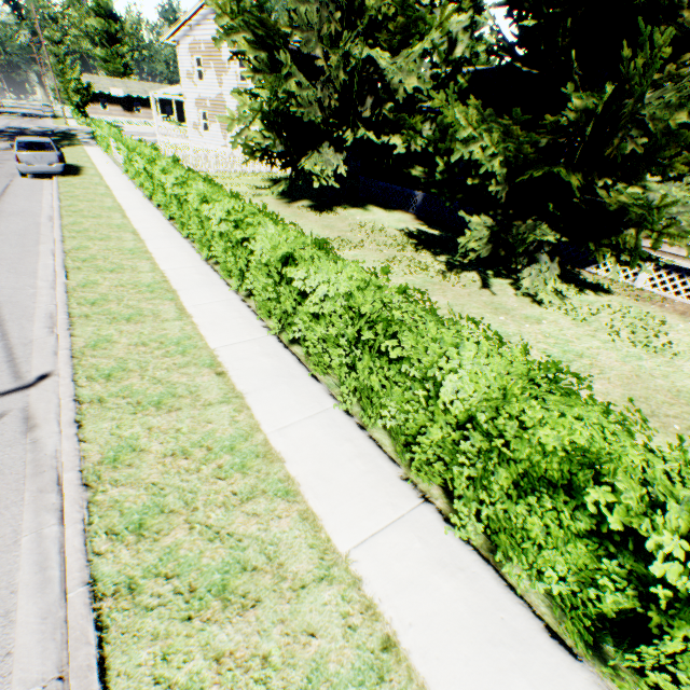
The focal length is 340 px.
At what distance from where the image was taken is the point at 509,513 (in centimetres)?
302

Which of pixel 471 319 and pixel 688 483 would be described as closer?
pixel 688 483

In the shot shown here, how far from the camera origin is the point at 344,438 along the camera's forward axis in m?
4.53

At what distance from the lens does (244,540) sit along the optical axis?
10.9ft

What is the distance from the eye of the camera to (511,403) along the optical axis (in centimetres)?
278

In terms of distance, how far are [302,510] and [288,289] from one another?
3.32m

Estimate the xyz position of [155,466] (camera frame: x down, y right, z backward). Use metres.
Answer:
(1.38, -2.15, -3.92)

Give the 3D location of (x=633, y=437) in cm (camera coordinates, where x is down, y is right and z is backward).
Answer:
(81, 254, -304)

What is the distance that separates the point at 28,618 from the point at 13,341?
4863 mm

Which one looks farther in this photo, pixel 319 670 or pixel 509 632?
pixel 509 632

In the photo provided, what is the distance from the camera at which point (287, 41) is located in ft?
43.0

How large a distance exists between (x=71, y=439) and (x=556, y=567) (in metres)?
5.21

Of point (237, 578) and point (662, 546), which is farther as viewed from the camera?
point (237, 578)

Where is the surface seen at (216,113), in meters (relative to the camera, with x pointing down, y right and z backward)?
(-18.79, -10.47, -28.03)

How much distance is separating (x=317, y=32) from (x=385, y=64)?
290 centimetres

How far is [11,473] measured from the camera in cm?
381

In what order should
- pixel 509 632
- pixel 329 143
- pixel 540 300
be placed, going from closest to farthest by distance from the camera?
pixel 509 632, pixel 540 300, pixel 329 143

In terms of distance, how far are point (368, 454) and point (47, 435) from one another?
3.99 metres

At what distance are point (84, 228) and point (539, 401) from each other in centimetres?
1326

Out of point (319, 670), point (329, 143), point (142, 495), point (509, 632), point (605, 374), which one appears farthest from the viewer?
point (329, 143)

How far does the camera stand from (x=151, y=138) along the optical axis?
137ft

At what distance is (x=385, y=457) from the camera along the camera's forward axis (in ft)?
14.2

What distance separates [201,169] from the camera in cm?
2291
